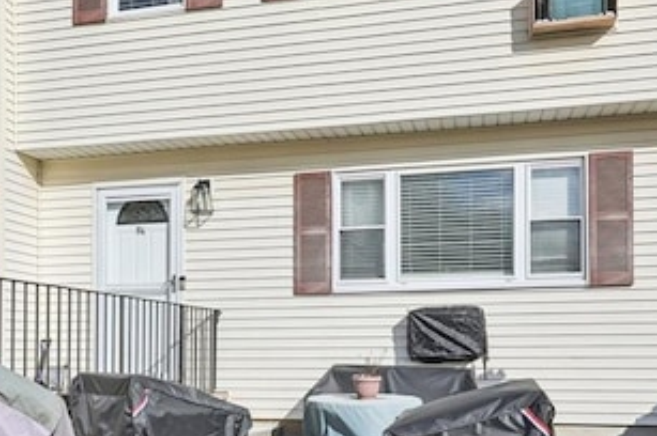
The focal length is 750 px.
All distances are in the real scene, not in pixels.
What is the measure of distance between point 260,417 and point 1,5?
4868 millimetres

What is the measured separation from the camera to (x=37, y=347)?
22.4ft

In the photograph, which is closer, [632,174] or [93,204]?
[632,174]

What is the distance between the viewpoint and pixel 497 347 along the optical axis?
6.81 metres

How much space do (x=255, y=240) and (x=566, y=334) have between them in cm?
306

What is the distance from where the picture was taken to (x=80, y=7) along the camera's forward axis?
24.8ft

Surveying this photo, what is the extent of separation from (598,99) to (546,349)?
2.25 meters

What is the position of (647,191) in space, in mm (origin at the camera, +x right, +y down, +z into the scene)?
(2808, -240, 6529)

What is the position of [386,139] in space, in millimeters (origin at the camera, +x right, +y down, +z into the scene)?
(557, -754, 7148)

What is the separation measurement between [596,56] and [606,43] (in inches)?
5.5

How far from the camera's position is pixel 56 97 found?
7.58m

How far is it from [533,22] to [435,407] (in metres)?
3.53

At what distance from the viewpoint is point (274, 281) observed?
291 inches

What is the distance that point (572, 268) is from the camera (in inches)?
264

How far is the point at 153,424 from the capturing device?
4884 millimetres

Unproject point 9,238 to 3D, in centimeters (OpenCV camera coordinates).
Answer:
(-316, 19, 752)

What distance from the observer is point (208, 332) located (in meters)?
7.47

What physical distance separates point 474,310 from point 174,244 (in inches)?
120

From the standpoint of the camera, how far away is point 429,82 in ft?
22.0

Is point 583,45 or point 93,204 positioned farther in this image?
point 93,204
